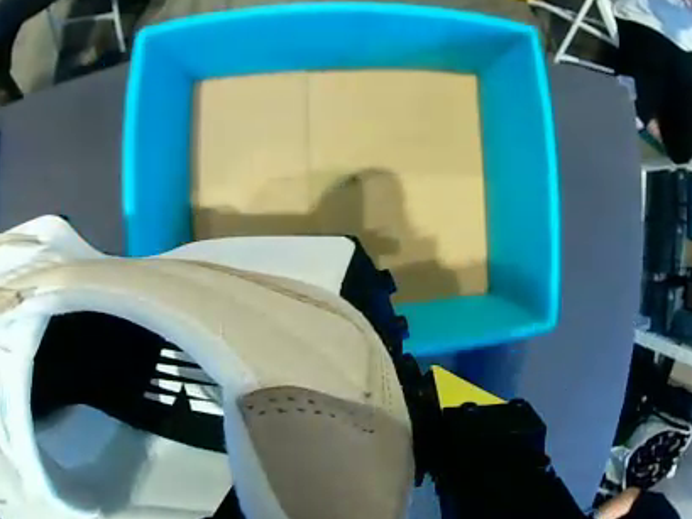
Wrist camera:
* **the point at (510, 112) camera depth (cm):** 32.6
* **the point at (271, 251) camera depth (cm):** 12.3
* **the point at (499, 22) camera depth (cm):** 25.2
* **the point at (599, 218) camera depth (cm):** 43.1
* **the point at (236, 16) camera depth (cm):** 23.7
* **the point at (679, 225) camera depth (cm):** 92.5
